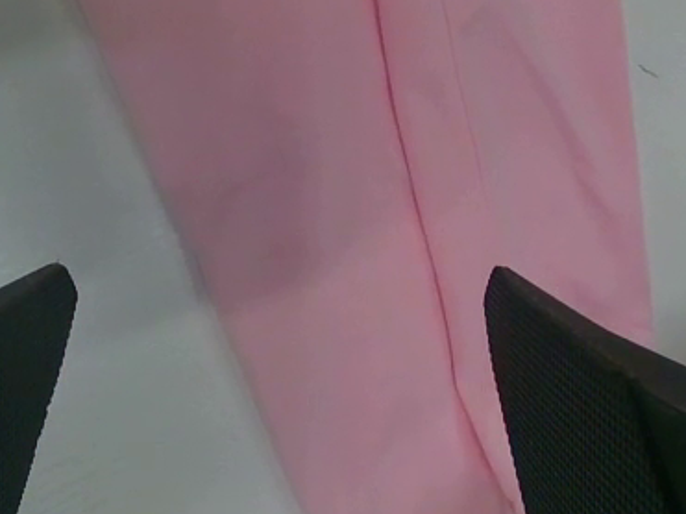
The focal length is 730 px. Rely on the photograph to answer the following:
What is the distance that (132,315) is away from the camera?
0.776ft

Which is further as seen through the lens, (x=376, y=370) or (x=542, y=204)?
(x=542, y=204)

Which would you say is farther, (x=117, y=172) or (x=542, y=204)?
(x=542, y=204)

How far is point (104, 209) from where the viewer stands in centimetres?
22.0

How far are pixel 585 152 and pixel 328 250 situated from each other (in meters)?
0.144

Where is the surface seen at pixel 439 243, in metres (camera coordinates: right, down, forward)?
(0.039, -0.006, 0.300)

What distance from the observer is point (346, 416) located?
0.998 ft

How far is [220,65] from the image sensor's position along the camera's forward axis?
22.4 cm

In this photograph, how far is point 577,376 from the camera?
0.101m

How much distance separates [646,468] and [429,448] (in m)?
0.263

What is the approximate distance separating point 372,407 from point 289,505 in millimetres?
52

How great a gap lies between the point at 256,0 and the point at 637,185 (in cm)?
23.4

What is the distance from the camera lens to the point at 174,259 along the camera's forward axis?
0.779 feet

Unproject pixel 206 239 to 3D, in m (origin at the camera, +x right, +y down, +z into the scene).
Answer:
(-0.046, -0.006, 0.241)

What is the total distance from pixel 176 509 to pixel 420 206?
5.76 inches

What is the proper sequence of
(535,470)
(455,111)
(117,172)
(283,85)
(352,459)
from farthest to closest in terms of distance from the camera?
1. (352,459)
2. (455,111)
3. (283,85)
4. (117,172)
5. (535,470)

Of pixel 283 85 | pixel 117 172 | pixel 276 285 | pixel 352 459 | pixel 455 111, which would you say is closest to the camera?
pixel 117 172

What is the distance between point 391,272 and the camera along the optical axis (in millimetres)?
294

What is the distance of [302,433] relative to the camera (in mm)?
293

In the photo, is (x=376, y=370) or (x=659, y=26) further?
(x=659, y=26)

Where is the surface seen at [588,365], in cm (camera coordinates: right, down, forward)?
(3.2, 1.4, 9.9)

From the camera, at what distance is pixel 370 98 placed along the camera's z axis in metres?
0.261
